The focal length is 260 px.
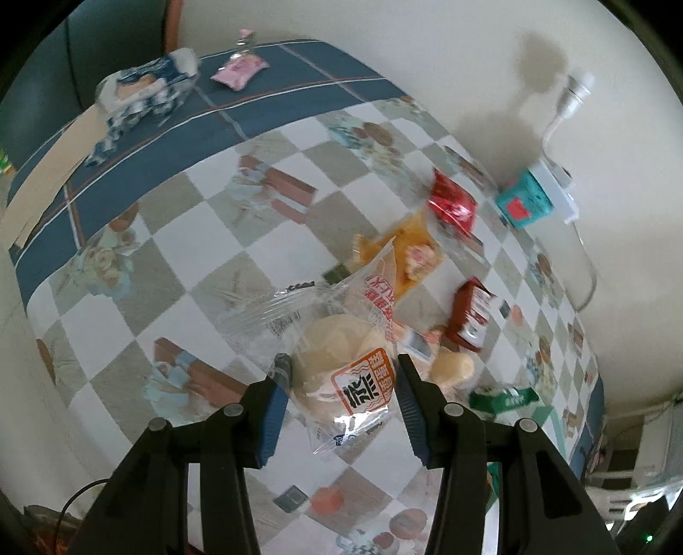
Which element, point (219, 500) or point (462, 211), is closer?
point (219, 500)

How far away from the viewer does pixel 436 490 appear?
0.21 metres

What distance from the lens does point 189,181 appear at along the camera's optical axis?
210mm

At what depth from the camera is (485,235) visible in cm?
34.0

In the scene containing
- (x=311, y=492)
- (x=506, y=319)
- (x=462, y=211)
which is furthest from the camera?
(x=506, y=319)

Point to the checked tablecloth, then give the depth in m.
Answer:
(171, 278), 0.184 m

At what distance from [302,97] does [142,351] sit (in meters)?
0.37

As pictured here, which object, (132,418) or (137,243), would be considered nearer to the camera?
(132,418)

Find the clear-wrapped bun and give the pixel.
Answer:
(340, 363)

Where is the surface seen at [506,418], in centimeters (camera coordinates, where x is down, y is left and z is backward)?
(16.3, -21.6, -26.3)

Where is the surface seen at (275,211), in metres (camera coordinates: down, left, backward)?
(-0.077, 0.061, -0.234)

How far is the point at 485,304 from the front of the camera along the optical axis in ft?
0.87

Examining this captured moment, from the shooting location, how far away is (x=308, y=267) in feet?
0.75

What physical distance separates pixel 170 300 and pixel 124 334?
0.05 metres

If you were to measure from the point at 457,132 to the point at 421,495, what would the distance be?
0.57 meters

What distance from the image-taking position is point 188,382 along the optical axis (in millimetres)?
167

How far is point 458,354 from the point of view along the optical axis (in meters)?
0.23

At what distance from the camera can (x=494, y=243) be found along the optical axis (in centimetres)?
34.3

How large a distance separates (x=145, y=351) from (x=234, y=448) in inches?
6.24
